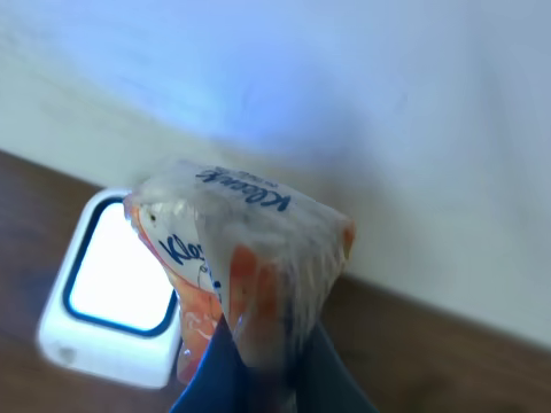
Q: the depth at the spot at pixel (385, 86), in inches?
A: 8.0 in
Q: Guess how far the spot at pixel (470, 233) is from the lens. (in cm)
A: 28.6 cm
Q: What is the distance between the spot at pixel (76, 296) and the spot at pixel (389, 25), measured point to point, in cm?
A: 23.7 cm
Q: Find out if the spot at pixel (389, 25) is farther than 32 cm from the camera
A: No
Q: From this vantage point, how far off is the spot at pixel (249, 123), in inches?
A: 9.6 in
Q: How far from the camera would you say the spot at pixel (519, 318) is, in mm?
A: 377 mm
